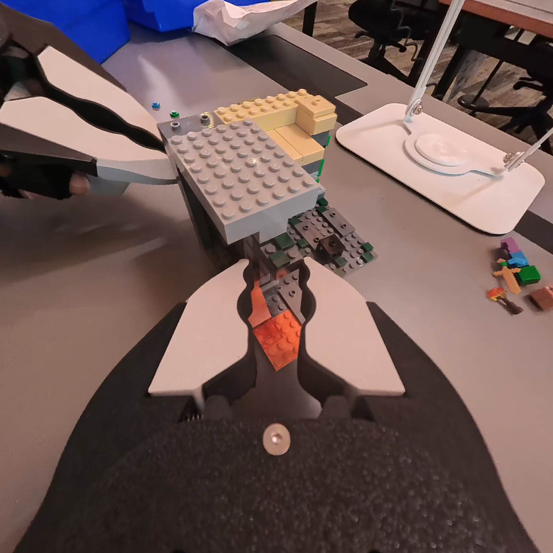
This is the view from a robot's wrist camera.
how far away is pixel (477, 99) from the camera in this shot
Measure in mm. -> Estimated at 1986 mm.
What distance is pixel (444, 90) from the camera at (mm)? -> About 1424 mm from the camera.
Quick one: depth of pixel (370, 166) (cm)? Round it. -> The camera is 28 cm from pixel (370, 166).
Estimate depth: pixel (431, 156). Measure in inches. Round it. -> 11 in.
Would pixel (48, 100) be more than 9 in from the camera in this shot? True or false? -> False
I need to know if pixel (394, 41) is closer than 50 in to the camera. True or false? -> False
